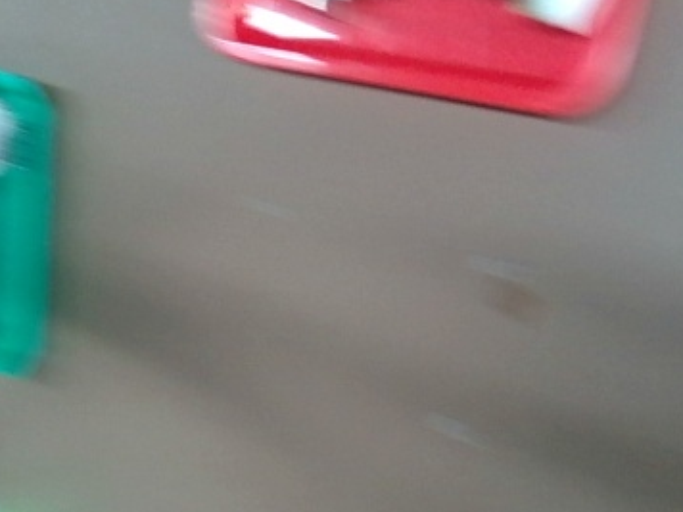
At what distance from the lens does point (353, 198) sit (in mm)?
607

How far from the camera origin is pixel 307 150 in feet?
2.049

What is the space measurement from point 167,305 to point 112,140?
176mm

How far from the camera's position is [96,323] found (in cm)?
77.8

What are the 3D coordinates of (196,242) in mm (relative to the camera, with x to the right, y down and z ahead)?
(-137, -12, 696)

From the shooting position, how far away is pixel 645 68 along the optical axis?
0.490 m

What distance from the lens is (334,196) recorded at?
61.5 centimetres

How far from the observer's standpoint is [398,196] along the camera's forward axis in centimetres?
58.7

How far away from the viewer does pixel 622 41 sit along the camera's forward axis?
495mm

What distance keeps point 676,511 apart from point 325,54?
0.420m

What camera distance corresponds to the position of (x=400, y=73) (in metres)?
0.561

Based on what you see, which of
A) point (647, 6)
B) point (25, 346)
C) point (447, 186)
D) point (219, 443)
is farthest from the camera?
point (25, 346)

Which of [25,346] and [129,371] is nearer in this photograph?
[129,371]

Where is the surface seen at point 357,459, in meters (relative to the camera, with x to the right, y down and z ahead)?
(0.013, 0.173, 0.627)

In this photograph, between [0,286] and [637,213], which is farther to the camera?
[0,286]

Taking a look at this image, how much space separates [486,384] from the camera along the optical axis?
1.846 ft

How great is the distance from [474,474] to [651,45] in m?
0.330

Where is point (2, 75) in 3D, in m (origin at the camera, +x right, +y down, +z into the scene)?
(-0.360, -0.192, 0.778)

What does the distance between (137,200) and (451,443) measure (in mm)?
383

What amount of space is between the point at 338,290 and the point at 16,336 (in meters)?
0.414

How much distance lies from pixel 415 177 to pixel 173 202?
0.253 meters

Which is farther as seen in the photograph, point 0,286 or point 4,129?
point 0,286

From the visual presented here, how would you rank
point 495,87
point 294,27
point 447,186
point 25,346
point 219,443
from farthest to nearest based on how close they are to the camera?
1. point 25,346
2. point 219,443
3. point 294,27
4. point 447,186
5. point 495,87
